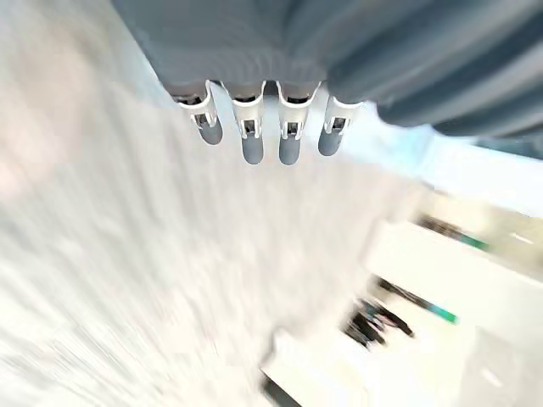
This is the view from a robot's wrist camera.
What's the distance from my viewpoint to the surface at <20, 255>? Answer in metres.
roughly 0.186 metres

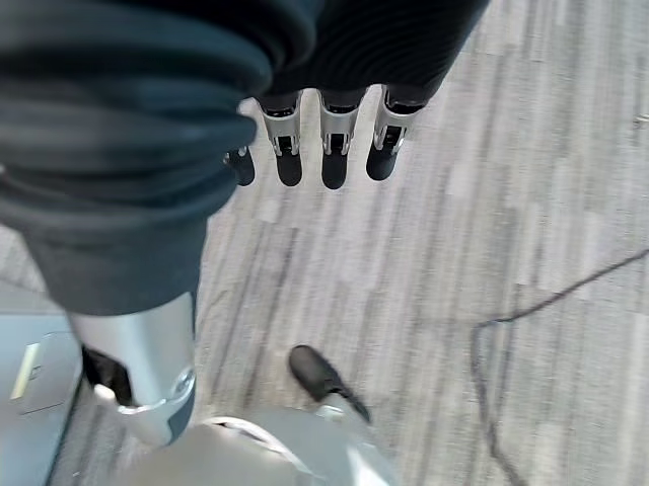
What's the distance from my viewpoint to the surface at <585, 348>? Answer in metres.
roughly 0.562 metres

